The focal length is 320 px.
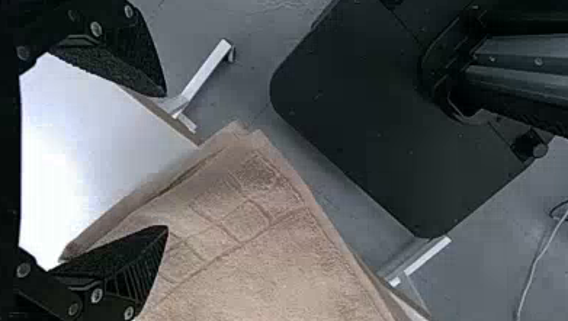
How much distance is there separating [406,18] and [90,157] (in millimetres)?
631

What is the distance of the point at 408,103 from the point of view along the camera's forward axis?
2.271 ft

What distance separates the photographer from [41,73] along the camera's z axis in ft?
0.673

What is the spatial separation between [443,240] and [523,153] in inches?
19.37

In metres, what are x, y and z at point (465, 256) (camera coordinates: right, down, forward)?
(0.727, 0.384, 1.250)

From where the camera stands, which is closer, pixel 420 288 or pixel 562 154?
pixel 562 154

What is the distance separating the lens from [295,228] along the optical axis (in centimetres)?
24.5

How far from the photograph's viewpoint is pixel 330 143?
28.46 inches

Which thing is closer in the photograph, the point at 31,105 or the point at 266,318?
the point at 31,105

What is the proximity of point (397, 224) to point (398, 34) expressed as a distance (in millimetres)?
784

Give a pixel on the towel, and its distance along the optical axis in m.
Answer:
(263, 254), 0.253 m

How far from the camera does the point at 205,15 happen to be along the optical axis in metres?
0.949

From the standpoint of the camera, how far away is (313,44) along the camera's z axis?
0.654 meters

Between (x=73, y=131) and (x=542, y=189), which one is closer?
(x=73, y=131)

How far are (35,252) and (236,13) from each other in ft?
2.853

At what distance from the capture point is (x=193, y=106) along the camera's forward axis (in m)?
1.046

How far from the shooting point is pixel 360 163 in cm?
74.0

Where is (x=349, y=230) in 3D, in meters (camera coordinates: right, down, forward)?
(0.253, 0.270, 1.218)
